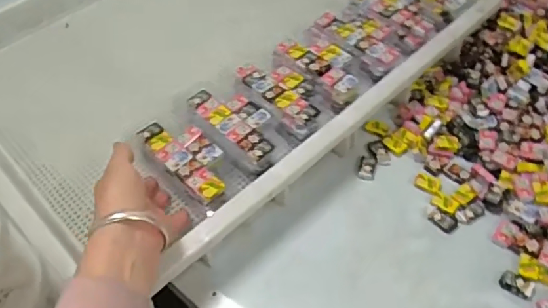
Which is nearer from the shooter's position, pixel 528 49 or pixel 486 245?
pixel 486 245

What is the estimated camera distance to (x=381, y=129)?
600 mm

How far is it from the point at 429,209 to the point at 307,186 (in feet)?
0.427

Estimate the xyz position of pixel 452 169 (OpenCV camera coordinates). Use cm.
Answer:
(19.5, 1.7, 55.8)

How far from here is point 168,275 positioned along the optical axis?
0.442m

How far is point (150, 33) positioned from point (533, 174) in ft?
1.837

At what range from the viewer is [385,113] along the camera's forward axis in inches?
24.63

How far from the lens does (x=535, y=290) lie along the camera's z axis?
473 millimetres

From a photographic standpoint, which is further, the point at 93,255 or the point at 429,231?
the point at 429,231

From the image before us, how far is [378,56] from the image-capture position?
1.955ft

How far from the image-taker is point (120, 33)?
76.8 centimetres

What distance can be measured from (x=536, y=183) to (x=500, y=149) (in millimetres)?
55

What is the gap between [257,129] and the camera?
1.765 ft

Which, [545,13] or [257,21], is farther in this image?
[257,21]

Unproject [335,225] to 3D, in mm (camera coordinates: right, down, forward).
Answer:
(65, 75, 535)

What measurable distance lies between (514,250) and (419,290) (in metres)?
0.101

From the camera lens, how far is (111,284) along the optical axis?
341 millimetres

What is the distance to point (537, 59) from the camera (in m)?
0.603

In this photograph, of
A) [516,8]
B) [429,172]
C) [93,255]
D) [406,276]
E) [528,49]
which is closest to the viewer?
[93,255]

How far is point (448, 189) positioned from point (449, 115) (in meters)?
0.099

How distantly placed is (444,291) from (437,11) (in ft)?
1.174

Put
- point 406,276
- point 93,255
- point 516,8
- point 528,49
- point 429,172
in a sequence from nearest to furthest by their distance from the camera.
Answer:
point 93,255
point 406,276
point 429,172
point 528,49
point 516,8

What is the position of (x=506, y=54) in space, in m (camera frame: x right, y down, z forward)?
(0.282, -0.121, 0.621)
